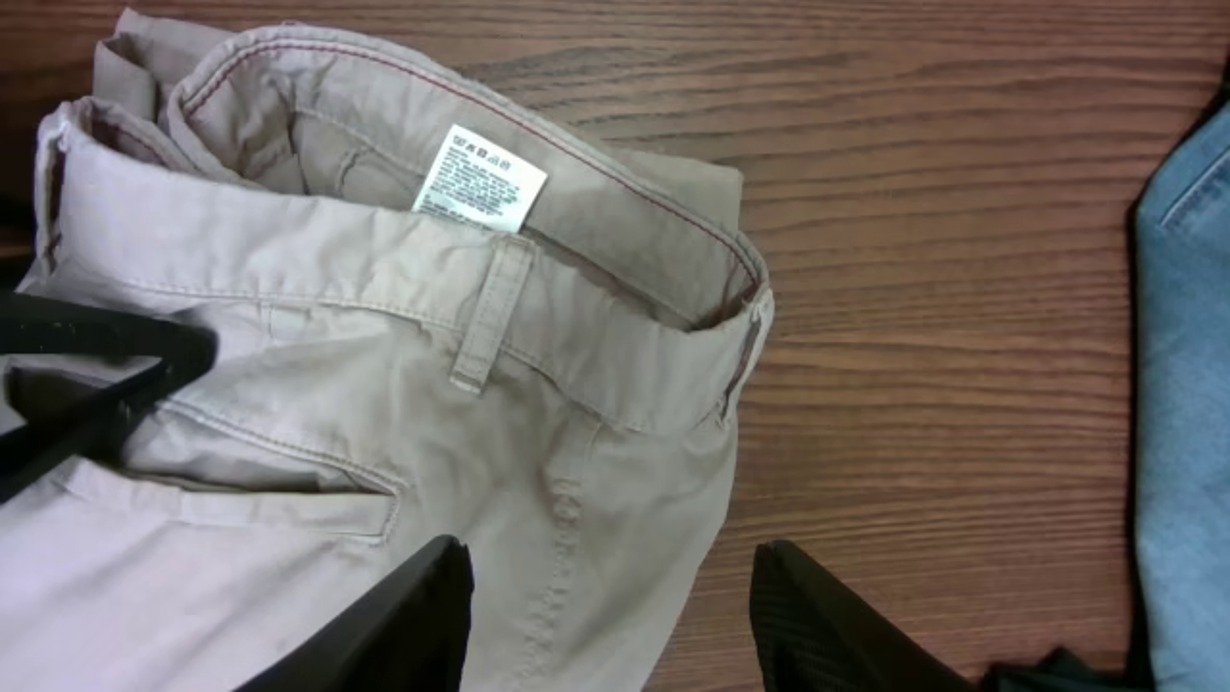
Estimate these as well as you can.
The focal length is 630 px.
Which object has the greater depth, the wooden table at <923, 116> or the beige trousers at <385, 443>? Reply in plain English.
Of the wooden table at <923, 116> and the beige trousers at <385, 443>, the one farther from the camera is the wooden table.
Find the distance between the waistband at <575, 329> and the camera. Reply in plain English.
The depth of the waistband at <575, 329> is 0.232 meters.
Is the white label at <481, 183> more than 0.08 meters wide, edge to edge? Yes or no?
no
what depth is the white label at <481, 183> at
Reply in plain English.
The z-distance from the camera to the white label at <481, 183> is 0.232 meters.
